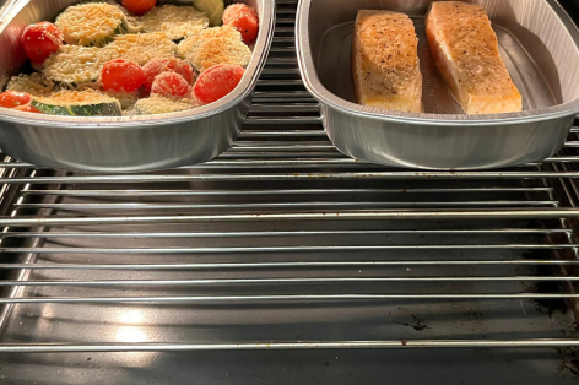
the salmon fillet @ 470,58 real width ... 3.6 centimeters
the aluminum foil pan @ 114,130–the zucchini slice @ 77,104 distance ... 3.6 centimeters
closest to lens, the salmon fillet @ 470,58 or the aluminum foil pan @ 114,130 ... the aluminum foil pan
the crumb topped vegetables depth from viewpoint ... 56.4 centimeters
the zucchini slice @ 77,104 len ... 4.6 centimeters
